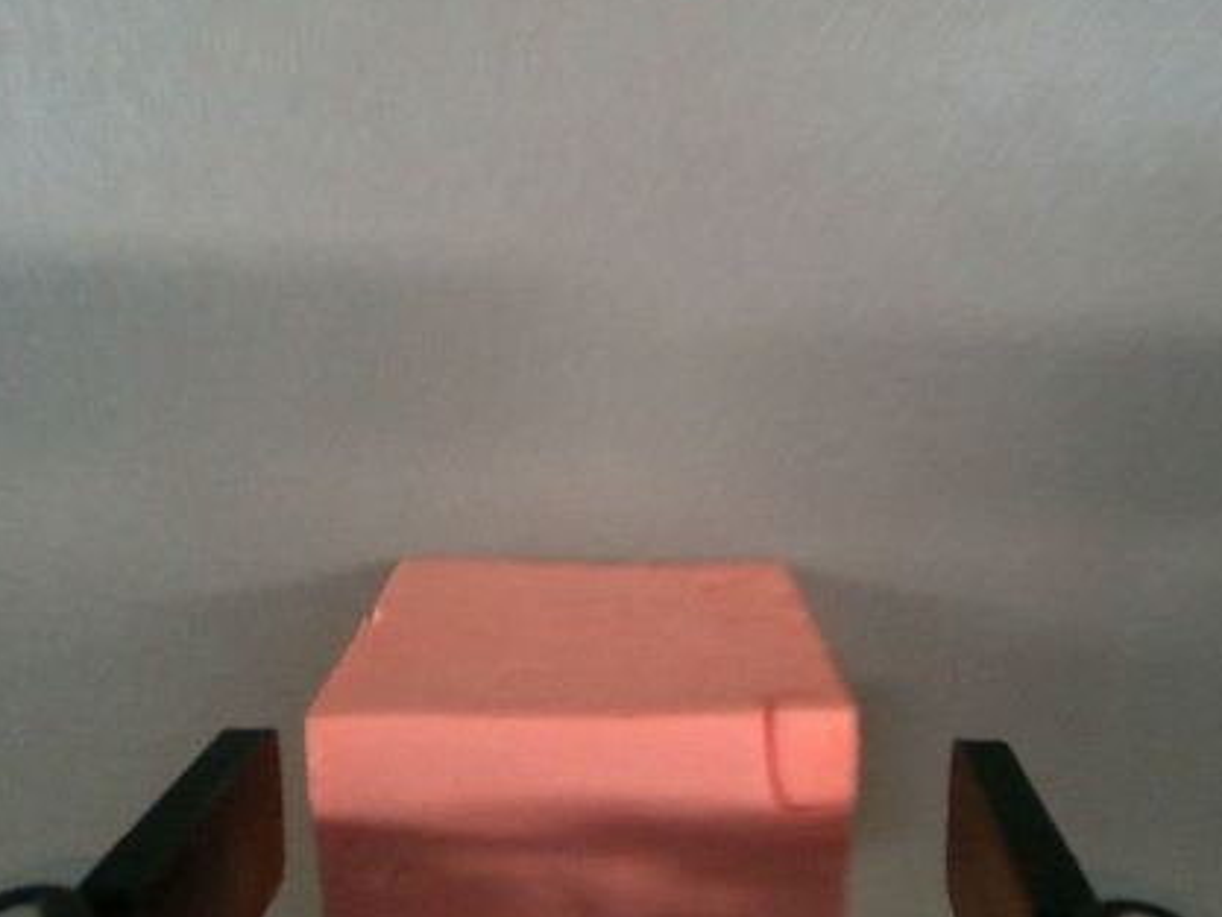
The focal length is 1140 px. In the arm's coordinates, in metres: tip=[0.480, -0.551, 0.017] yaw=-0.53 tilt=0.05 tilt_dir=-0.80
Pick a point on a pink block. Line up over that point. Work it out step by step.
Pink block: at (584, 766)
Spot straight below the gripper: (617, 796)
Gap right in the picture: about -0.003 m
Gap up in the picture: about 0.020 m
Picture right, in the arm's axes = (cos(yaw), sin(yaw)) = (cos(-0.53), sin(-0.53)) = (0.863, -0.506)
Picture up, in the arm's axes = (-sin(yaw), cos(yaw)) = (0.506, 0.863)
Move = gap right * picture right + gap up * picture up = -0.003 * (0.863, -0.506) + 0.020 * (0.506, 0.863) = (0.008, 0.019) m
New position = tip + move = (0.480, -0.551) + (0.008, 0.019) = (0.488, -0.532) m
Length of the move = sqrt(0.008^2 + 0.019^2) = 0.021 m
Lined up to begin with (within 0.02 m)? 0.021 >= 0.02, so no
